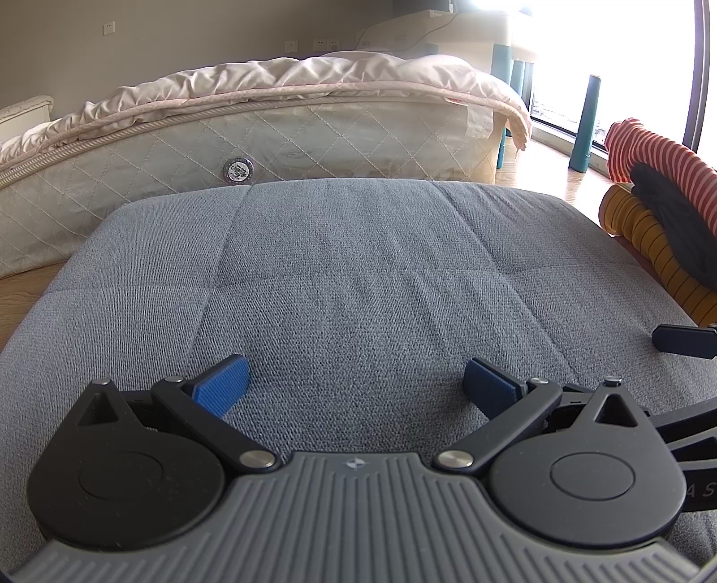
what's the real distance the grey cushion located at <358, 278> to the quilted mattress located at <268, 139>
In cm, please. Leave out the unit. 32.7
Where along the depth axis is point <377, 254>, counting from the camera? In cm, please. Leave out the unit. 22.6
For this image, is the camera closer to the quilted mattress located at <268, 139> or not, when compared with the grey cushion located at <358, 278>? Nope
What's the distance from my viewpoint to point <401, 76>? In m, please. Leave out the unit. 0.379
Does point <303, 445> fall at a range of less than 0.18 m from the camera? Yep
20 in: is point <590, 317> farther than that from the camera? Nope
